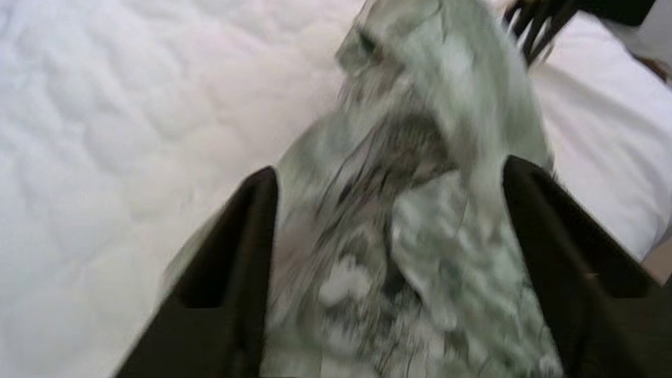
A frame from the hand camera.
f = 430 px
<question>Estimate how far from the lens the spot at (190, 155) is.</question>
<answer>around 17.9 in</answer>
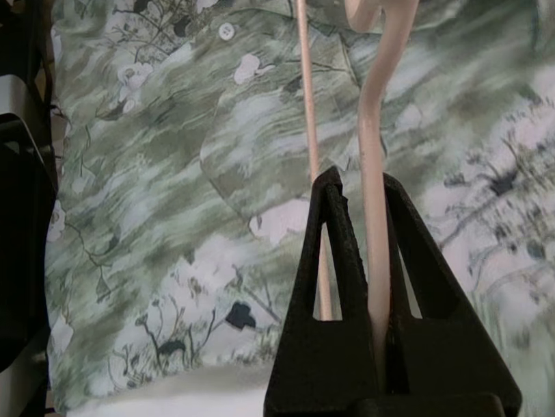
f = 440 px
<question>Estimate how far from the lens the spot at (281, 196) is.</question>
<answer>around 10.5 in</answer>
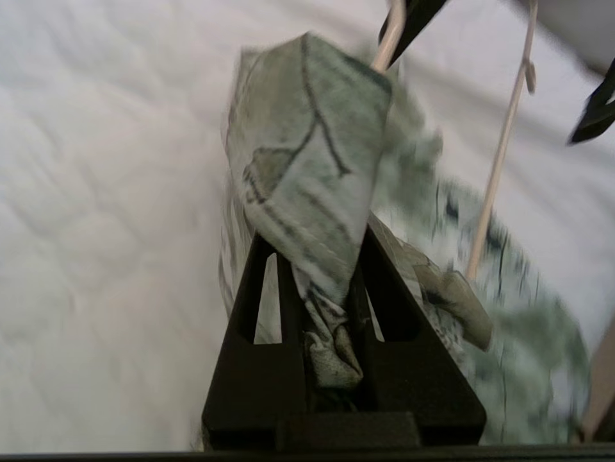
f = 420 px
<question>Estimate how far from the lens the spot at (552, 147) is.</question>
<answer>around 18.4 in</answer>
